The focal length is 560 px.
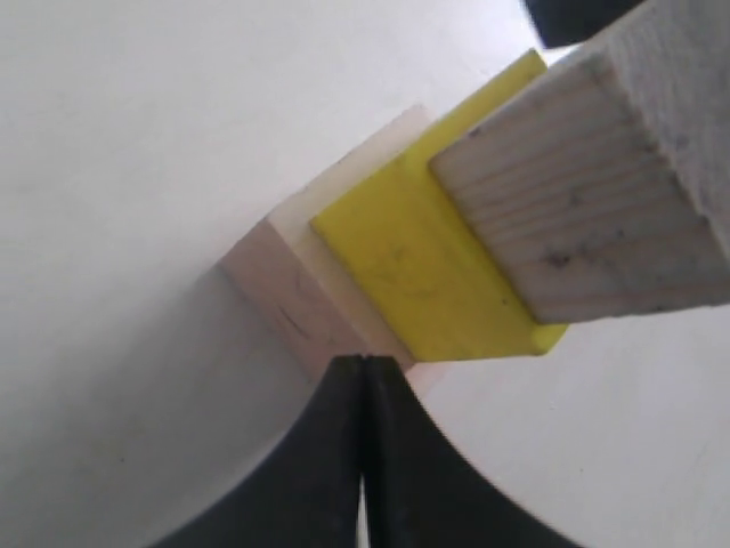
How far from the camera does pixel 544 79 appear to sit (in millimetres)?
105

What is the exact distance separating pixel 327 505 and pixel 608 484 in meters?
0.295

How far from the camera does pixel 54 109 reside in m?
0.228

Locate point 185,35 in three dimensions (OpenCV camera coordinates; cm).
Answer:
(-8.1, -9.6, 25.7)

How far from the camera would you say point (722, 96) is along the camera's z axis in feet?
0.325

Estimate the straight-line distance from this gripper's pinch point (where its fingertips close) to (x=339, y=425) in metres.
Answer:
0.033

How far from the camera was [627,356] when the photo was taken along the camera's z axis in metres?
0.333

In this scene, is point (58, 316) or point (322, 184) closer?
point (322, 184)

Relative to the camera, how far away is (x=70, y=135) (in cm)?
22.9

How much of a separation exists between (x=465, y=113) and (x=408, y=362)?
0.084 meters

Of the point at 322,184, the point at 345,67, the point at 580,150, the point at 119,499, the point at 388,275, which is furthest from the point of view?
the point at 345,67

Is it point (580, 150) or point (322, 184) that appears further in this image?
point (322, 184)

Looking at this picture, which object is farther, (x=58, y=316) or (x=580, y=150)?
(x=58, y=316)

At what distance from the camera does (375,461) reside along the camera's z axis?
0.296 feet

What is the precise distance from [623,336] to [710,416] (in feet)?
0.270

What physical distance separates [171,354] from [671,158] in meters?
0.196

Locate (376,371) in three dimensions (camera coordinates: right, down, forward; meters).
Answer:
(0.003, 0.023, 0.106)

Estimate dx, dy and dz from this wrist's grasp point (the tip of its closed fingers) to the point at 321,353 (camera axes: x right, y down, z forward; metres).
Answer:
(-0.018, 0.008, 0.095)

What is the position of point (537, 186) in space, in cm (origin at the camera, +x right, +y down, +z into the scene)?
(3.5, -1.2, 11.2)

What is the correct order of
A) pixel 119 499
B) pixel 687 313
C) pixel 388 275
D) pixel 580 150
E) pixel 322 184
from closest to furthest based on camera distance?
pixel 580 150
pixel 388 275
pixel 322 184
pixel 119 499
pixel 687 313

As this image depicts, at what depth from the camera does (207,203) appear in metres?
0.246

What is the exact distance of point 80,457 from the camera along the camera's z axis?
0.209m

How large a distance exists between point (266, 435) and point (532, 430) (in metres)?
0.141

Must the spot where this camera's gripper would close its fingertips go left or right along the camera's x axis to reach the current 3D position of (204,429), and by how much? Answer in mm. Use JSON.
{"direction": "left", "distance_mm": 66}

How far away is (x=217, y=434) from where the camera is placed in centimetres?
23.0

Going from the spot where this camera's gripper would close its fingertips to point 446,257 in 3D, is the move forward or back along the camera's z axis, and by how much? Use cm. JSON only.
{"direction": "forward", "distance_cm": 1.9}
